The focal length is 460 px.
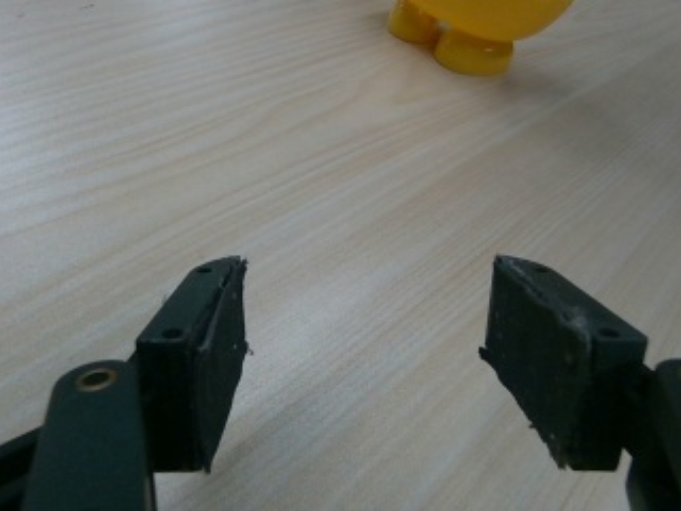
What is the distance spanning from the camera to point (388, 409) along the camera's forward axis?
133 millimetres

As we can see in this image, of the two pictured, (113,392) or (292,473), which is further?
(292,473)

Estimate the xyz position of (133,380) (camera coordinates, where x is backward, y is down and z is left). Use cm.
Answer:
(-6.4, 1.8, 3.0)

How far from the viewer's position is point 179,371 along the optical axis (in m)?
0.067

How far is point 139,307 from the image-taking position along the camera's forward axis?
0.137 meters

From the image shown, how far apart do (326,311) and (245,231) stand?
0.043 metres

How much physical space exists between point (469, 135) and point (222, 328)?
7.75 inches

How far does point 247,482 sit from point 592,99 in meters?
0.311

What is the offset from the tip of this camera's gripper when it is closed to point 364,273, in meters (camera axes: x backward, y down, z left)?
(-0.052, 0.000, -0.001)

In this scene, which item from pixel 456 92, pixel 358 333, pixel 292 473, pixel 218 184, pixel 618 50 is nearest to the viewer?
pixel 292 473

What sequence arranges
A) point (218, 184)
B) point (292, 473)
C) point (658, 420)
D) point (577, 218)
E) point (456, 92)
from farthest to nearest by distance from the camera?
point (456, 92), point (577, 218), point (218, 184), point (292, 473), point (658, 420)

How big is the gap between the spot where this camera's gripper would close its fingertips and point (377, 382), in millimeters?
40

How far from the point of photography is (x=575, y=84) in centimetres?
31.3

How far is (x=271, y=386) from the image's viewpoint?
12.9 centimetres

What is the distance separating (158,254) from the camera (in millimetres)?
152

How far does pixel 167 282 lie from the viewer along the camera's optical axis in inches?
5.75

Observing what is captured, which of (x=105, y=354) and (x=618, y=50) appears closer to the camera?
(x=105, y=354)

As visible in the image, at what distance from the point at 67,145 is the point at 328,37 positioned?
17.4 cm

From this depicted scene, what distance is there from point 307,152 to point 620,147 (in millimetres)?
187

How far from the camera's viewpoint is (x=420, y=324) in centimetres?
15.5

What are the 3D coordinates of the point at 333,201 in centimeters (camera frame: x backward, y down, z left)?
(-18.6, -2.2, 0.3)

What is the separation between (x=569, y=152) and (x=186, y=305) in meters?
0.238

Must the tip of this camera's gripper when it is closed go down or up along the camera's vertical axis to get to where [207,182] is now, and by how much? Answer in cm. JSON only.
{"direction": "up", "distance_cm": 3.5}

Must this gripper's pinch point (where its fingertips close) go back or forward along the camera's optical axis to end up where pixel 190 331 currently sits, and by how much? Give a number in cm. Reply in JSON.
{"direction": "back", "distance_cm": 4.4}

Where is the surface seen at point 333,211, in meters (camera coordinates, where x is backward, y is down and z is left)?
(-0.182, -0.017, 0.003)

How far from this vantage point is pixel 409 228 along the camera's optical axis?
18.4cm

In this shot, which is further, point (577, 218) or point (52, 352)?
point (577, 218)
